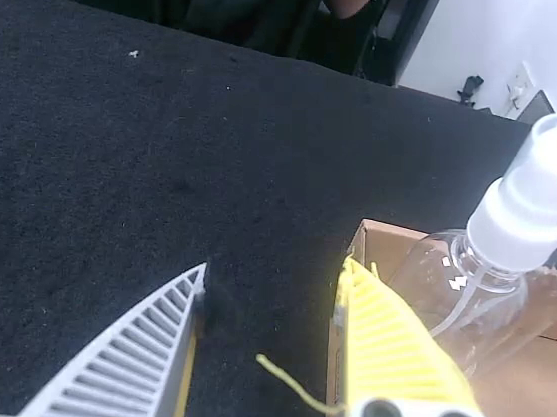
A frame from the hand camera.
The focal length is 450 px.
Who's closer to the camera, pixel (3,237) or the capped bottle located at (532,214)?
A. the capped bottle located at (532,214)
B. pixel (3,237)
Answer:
A.
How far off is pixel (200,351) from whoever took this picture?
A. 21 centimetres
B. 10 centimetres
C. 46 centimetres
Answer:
A.
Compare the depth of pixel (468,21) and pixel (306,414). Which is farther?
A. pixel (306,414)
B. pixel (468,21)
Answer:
B.
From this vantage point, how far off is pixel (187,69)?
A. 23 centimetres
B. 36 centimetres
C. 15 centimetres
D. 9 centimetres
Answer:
B.
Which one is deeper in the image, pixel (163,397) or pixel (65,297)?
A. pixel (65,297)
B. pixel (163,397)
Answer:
A.
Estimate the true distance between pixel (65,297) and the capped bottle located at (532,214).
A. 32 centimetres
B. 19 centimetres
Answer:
B.
